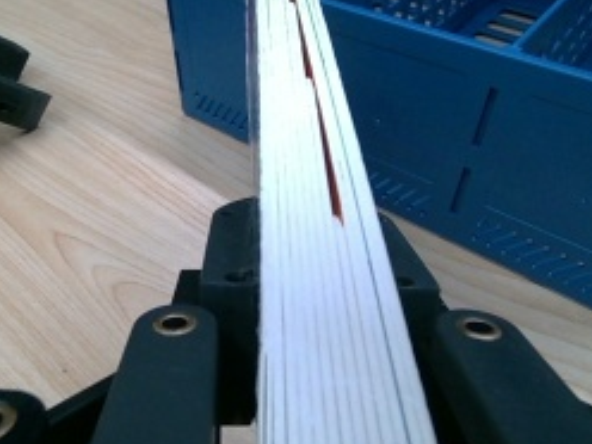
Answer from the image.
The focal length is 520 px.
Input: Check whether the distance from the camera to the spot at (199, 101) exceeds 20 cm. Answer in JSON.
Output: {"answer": true}
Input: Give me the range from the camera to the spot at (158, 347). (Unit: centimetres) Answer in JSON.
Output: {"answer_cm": 6.9}
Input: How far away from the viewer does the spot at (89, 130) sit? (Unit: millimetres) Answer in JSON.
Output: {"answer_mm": 294}
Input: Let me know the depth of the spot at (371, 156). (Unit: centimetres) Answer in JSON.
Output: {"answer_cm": 23.7}
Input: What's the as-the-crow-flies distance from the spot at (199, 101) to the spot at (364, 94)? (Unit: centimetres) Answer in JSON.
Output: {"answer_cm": 10.8}
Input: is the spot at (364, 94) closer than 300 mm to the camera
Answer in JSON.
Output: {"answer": true}
